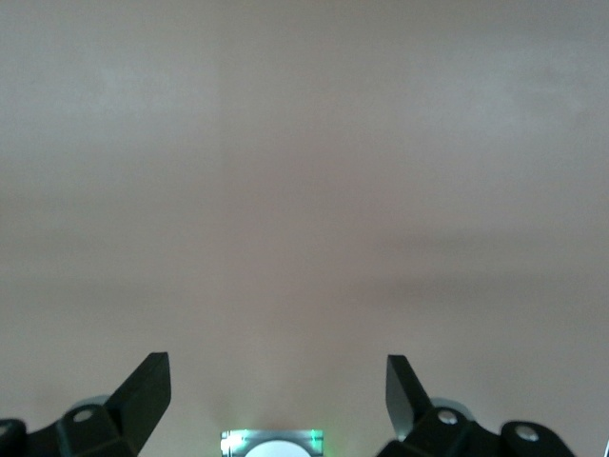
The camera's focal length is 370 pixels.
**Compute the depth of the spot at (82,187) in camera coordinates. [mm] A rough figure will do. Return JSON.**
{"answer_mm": 588}

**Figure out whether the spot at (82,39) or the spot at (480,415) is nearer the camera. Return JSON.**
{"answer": "spot at (82,39)"}

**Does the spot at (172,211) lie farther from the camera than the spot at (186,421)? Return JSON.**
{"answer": false}

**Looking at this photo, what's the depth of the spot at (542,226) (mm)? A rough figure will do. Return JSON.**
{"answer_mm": 622}

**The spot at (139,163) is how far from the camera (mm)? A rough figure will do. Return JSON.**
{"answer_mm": 582}

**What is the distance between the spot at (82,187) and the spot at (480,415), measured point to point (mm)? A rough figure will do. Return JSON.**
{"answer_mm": 825}

